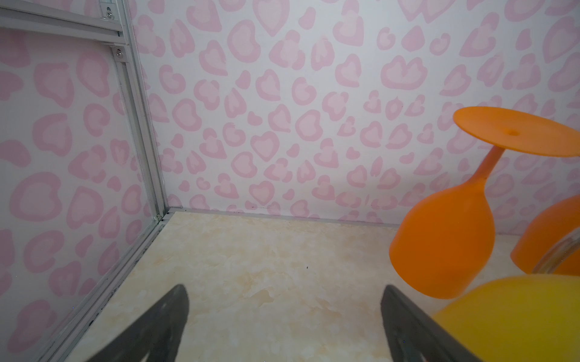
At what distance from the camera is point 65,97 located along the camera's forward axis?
333 millimetres

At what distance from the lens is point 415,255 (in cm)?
20.9

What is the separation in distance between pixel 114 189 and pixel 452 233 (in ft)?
1.93

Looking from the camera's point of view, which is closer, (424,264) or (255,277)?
(424,264)

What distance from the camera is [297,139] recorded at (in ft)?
1.70

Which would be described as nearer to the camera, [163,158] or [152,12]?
[152,12]

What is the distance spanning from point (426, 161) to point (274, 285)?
485 millimetres

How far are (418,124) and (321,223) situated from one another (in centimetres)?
34.0

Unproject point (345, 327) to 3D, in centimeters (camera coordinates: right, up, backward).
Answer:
(10.7, -23.3, -34.4)

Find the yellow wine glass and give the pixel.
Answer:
[502,320]

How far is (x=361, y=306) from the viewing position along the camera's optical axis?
378mm

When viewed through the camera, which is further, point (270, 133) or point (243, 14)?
point (270, 133)

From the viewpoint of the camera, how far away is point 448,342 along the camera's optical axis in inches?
2.39

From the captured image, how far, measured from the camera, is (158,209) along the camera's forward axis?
1.907 feet

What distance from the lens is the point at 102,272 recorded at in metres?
0.43

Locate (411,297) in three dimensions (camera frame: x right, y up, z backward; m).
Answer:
(0.256, -0.216, -0.401)

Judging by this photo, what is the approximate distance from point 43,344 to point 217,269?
10.93 inches

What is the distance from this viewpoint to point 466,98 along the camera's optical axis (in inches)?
18.58
